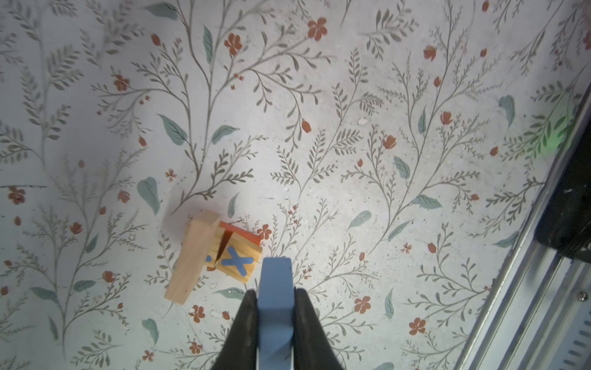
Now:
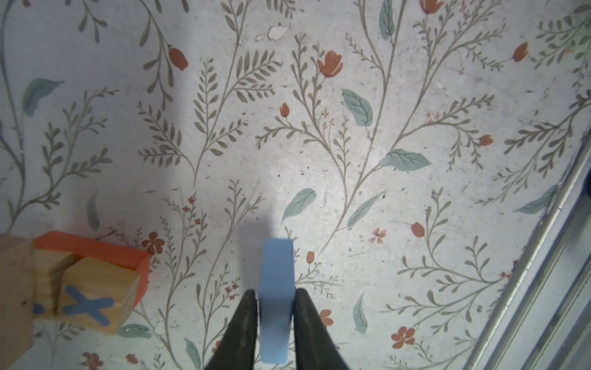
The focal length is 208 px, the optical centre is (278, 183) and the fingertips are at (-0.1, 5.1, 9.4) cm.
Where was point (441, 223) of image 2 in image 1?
[446, 245]
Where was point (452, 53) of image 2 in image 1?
[456, 146]
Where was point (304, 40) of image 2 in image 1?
[377, 128]
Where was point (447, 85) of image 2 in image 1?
[453, 162]
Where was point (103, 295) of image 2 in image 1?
[249, 255]
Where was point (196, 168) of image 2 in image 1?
[302, 188]
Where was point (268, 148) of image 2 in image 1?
[347, 182]
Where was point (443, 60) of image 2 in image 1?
[451, 149]
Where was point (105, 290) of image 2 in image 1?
[250, 252]
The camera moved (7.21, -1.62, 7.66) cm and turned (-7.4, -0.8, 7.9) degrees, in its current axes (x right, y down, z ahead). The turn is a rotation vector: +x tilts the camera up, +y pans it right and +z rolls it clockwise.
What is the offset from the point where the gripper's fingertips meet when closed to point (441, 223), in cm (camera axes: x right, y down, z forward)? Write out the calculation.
Same point in image 1: (446, 245)
Lens distortion: small, but non-square pixels can throw off triangulation
Depth by eye: about 13.2 cm
Right of the camera = (x - centre x) * depth / focal length = (441 - 278) * 13.2 / 208 = 10.3 cm
Down from the camera = (y - centre y) * depth / focal length = (223 - 183) * 13.2 / 208 = 2.5 cm
Offset = (right, down, depth) - fingertips = (10.3, 2.5, 13.2) - (-0.1, 5.1, 9.4) = (10.4, -2.6, 3.8) cm
If I closed now, would that point be between the fingertips? no
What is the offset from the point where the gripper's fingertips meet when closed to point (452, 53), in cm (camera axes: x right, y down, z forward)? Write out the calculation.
Same point in image 1: (456, 146)
Lens distortion: small, but non-square pixels can throw off triangulation
Depth by eye: about 11.0 cm
Right of the camera: about 9.3 cm
Down from the camera: about -6.4 cm
Offset = (right, down, depth) - fingertips = (9.3, -6.4, 11.0) - (-0.1, 5.1, 9.4) = (9.4, -11.5, 1.6) cm
If I closed now, would that point be between the fingertips? no
